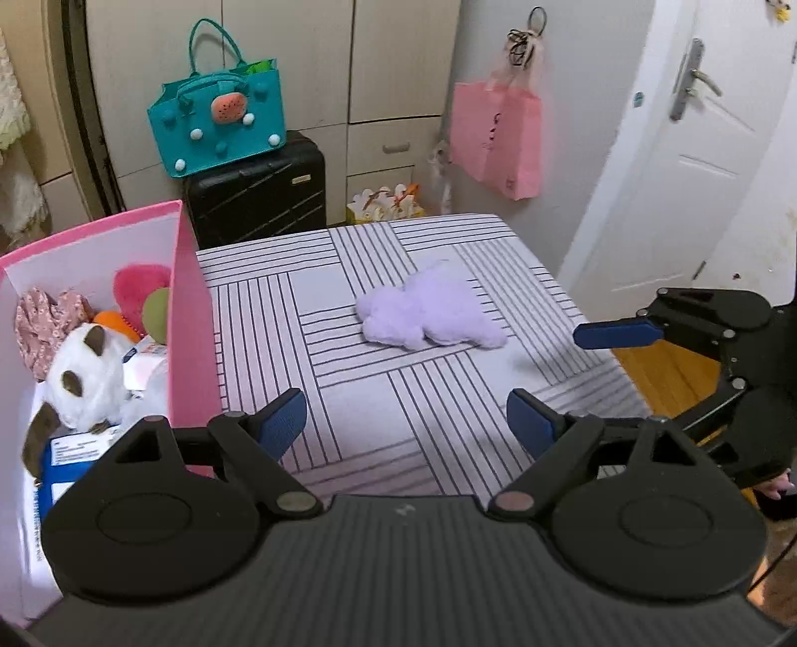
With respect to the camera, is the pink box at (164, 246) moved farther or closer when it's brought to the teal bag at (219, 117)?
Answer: farther
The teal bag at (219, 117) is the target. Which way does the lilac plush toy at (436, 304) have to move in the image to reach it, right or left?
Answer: left
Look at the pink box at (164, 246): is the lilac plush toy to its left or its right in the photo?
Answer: right
